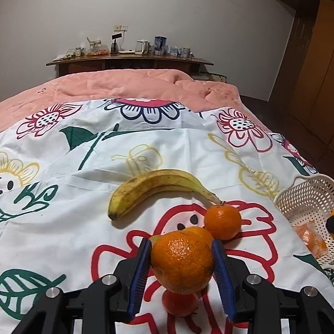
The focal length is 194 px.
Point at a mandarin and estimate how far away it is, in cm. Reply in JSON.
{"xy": [222, 223], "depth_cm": 18.4}
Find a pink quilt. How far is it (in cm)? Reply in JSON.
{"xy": [135, 87], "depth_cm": 67.2}
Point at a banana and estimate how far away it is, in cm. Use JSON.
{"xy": [155, 186], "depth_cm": 22.8}
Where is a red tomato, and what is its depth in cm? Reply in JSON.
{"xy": [180, 303], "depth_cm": 13.6}
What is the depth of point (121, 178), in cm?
23.5
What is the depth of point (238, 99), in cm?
112.2
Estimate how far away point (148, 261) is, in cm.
10.7
